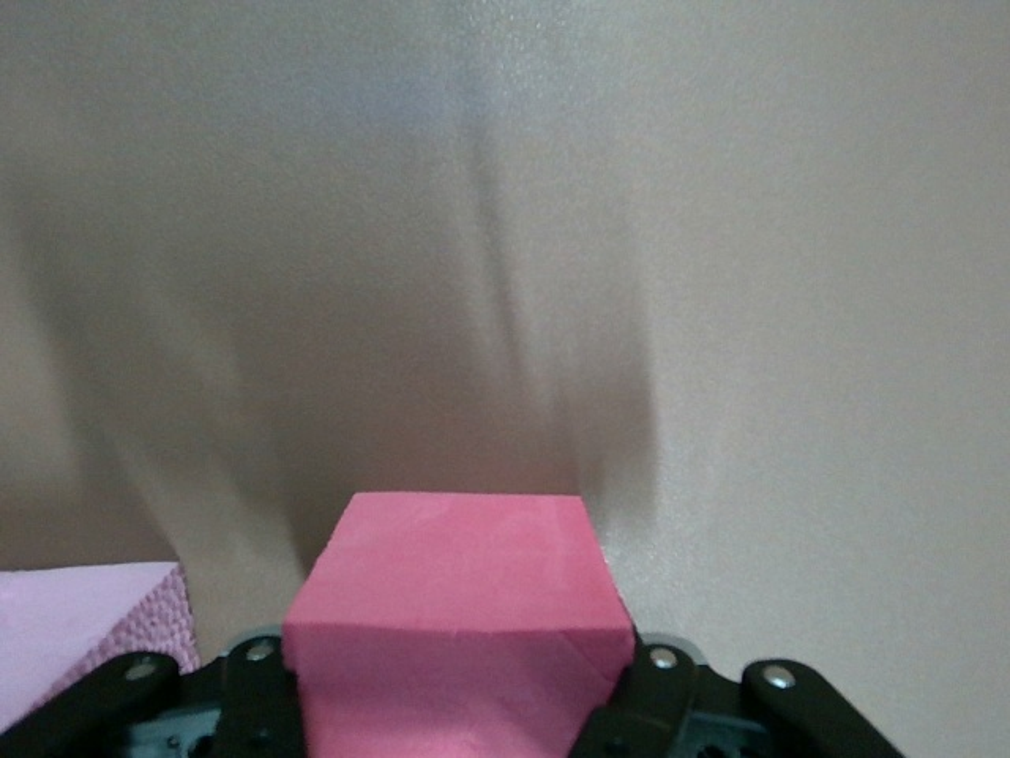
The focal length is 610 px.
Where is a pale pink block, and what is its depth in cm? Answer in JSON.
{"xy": [458, 624], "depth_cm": 11.3}
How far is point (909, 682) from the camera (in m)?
0.18
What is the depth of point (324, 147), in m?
0.14
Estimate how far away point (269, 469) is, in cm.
15.6
